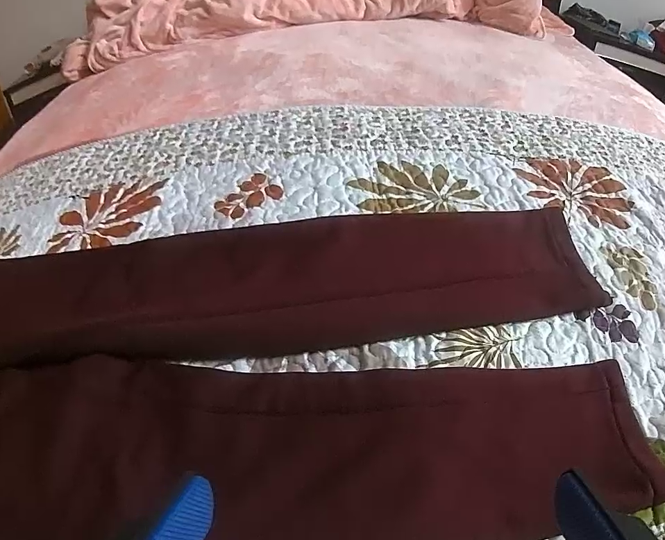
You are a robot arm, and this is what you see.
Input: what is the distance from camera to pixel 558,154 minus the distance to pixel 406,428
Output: About 26.6 centimeters
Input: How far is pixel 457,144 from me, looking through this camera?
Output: About 55.8 centimeters
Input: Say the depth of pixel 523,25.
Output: About 110.4 centimeters
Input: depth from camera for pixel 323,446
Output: About 27.3 centimeters
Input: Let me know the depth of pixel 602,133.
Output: About 60.8 centimeters
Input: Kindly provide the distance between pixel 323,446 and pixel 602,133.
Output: About 68.4 centimeters
